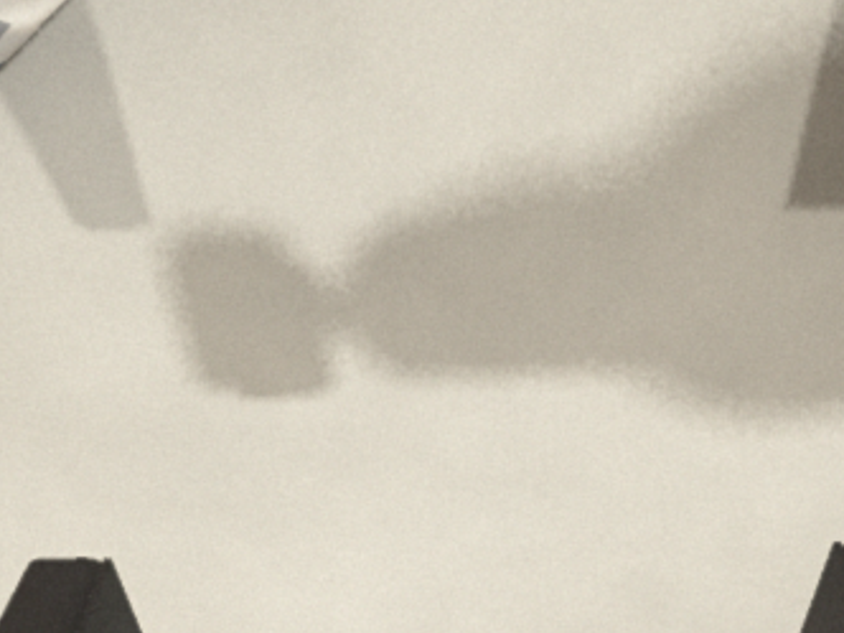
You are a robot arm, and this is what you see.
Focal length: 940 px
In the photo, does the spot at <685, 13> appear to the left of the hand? no
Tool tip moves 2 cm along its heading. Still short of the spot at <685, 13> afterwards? yes
